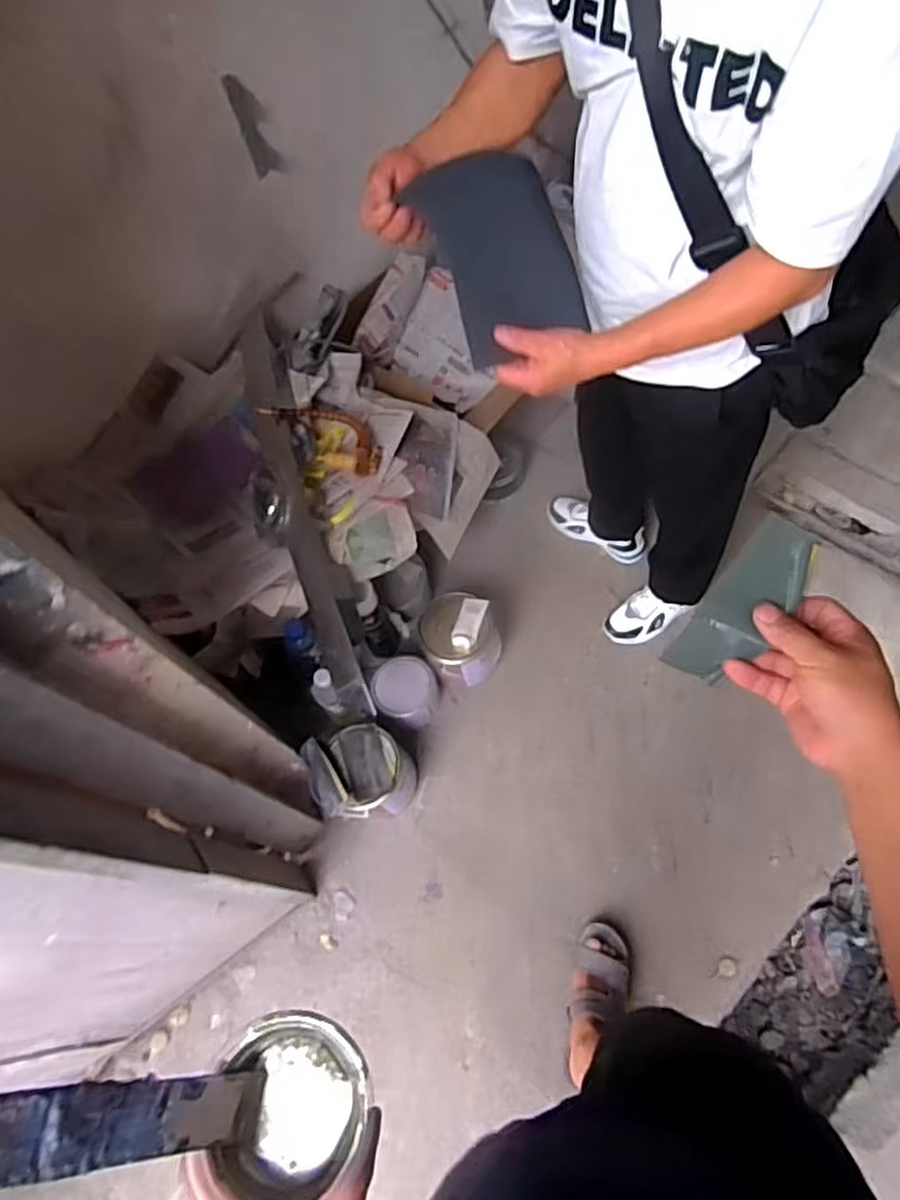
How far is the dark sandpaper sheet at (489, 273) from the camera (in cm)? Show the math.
Opposite edges: (425, 172), (506, 359)
True size ≈ 25.0 cm
Size in pixels = √((506 - 425)² + (359 - 172)²) = 204 px
Focal length ≈ 700 px
Distance = focal length · true size / size in pixels = 700 · 25.0 / 204 = 85.8 cm
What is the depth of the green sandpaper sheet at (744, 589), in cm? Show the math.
Opposite edges: (804, 529), (694, 676)
True size ≈ 13.4 cm
Size in pixels = √((804 - 694)² + (676 - 529)²) = 184 px
Distance = focal length · true size / size in pixels = 700 · 13.4 / 184 = 51.0 cm
